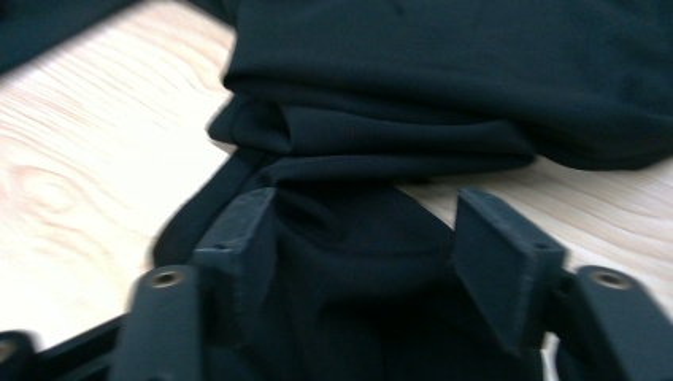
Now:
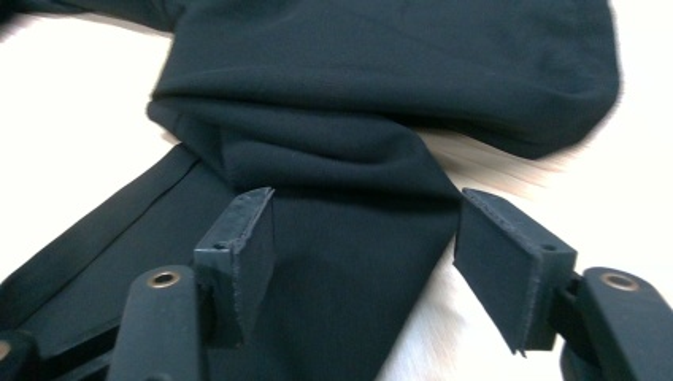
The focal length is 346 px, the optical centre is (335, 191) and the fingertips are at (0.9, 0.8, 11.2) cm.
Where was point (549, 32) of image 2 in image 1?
[637, 60]
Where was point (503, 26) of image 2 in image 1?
[587, 50]
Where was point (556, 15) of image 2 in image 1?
[646, 42]
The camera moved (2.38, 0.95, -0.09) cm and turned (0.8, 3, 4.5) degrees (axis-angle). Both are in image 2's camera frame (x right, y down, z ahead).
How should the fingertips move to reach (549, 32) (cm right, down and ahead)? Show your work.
Same point in image 1: (637, 60)
Lens distortion: small
Without the rotation = (637, 60) rotated by (-0.8, -3, -4.5) degrees = (595, 49)
Parallax in x = 595 − 549 = 46 px
Pixels from centre = 595 − 335 = 260 px
Depth = (focal length × move right − pixels from centre × move ahead) ÷ parallax = (346 × 2.38 − 260 × (-0.09)) ÷ 46 = (823.48 − (-23.4)) ÷ 46 = 846.88 ÷ 46 = 18.4 cm
Right of the camera ≈ 11.6 cm
Down from the camera ≈ -8.6 cm
From the fingertips = (right, down, depth) − fingertips = (11.6, -8.6, 18.4) − (0.9, 0.8, 11.2) = (10.7, -9.4, 7.2) cm
Would closing now pinch that exact spot? no
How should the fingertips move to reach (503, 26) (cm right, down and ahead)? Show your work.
Same point in image 1: (587, 50)
Lens distortion: small
Without the rotation = (587, 50) rotated by (-0.8, -3, -4.5) degrees = (548, 43)
Parallax in x = 548 − 503 = 45 px
Pixels from centre = 548 − 335 = 213 px
Depth = (focal length × move right − pixels from centre × move ahead) ÷ parallax = (346 × 2.38 − 213 × (-0.09)) ÷ 45 = (823.48 − (-19.17)) ÷ 45 = 842.65 ÷ 45 = 18.7 cm
Right of the camera = (x − centre x) × depth ÷ focal length = (503 − 335) × 18.7 ÷ 346 = 9.1 cm
Down from the camera = (y − centre y) × depth ÷ focal length = (26 − 191) × 18.7 ÷ 346 = -8.9 cm
From the fingertips = (right, down, depth) − fingertips = (9.1, -8.9, 18.7) − (0.9, 0.8, 11.2) = (8.2, -9.7, 7.5) cm
Would closing now pinch that exact spot? no
